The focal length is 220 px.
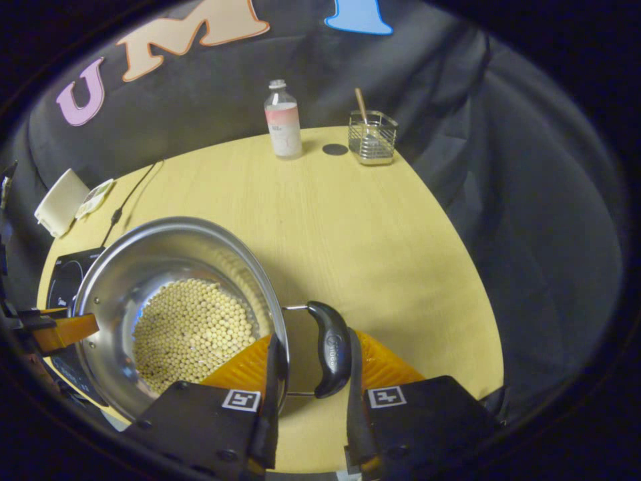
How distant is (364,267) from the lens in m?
0.270

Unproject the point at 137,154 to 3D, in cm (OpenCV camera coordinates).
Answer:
(-55.4, -30.8, 42.3)

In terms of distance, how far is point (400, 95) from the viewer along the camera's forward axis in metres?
0.437

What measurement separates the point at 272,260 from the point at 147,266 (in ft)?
0.583

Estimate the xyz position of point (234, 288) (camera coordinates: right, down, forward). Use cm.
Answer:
(-9.3, 5.9, 21.4)

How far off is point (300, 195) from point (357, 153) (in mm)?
165

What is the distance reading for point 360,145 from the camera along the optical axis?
37.4 cm

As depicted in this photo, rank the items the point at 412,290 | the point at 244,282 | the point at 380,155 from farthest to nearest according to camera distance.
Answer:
the point at 380,155
the point at 412,290
the point at 244,282

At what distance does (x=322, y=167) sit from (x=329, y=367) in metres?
0.386

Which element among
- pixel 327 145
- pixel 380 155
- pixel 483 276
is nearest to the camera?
pixel 380 155

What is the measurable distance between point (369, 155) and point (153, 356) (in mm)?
517

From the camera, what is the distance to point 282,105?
32.1 centimetres

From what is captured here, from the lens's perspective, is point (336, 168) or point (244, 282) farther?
point (336, 168)

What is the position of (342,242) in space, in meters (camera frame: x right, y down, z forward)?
(0.030, 0.004, 0.294)

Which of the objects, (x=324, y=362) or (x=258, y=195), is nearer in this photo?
(x=324, y=362)

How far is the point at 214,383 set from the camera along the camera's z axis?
69mm

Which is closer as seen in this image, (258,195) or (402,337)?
(402,337)

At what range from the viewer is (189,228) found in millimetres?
187

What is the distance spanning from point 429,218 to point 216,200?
37.3cm

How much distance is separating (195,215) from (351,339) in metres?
0.344

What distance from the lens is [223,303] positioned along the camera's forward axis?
219 mm

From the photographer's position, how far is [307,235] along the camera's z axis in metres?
0.302

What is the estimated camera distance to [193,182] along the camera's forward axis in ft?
1.292
